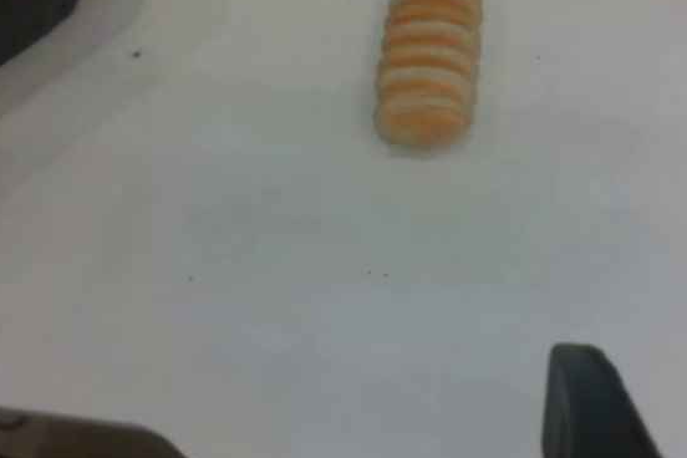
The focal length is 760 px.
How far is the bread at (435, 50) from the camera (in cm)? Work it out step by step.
Physical span ≈ 6.2 cm
Edge pixels: (382, 46), (478, 55)
Span in pixels = √((478 - 382)² + (55 - 46)²) = 96 px
Depth = focal length × physical span / span in pixels = 760 × 6.2 / 96 = 49.1 cm
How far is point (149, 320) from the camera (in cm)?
43.4
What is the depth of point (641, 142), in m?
0.488
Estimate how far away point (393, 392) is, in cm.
41.6
